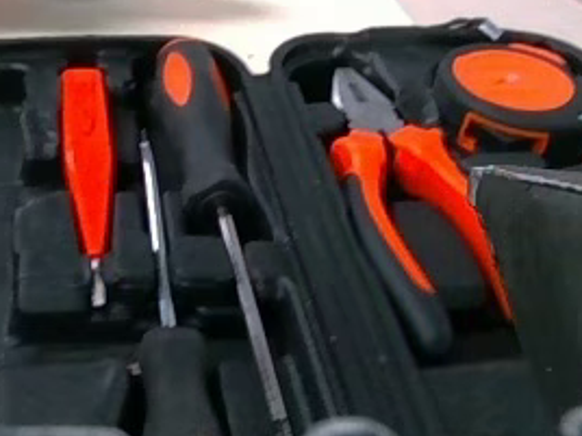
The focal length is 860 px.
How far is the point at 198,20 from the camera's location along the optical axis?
1.356 feet

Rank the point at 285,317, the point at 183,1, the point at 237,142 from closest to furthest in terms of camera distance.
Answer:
the point at 285,317 < the point at 237,142 < the point at 183,1

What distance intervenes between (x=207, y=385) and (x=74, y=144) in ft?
0.341

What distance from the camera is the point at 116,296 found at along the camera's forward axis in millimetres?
247

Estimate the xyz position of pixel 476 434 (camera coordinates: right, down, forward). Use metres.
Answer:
(0.045, 0.054, 0.226)

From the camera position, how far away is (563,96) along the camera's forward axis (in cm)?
33.9

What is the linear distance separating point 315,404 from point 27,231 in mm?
101

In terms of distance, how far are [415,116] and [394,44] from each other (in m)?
0.048

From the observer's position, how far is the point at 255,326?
244 mm

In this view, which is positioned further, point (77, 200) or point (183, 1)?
point (183, 1)

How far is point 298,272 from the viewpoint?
0.850ft

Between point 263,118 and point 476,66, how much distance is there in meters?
0.094

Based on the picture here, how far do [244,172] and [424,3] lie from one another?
21.3 cm

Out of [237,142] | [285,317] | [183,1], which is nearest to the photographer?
[285,317]

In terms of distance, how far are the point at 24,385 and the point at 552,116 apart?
0.697ft

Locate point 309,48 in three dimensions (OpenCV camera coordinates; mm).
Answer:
(7, -71, 358)

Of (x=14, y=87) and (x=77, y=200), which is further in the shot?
(x=14, y=87)

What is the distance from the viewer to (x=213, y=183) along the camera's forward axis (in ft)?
0.896

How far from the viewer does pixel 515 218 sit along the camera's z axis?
0.322ft

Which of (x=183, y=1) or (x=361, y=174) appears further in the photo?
(x=183, y=1)

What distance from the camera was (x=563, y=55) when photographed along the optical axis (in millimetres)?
371

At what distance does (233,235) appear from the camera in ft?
0.882

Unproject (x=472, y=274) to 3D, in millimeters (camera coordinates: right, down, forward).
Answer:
(54, 17, 276)
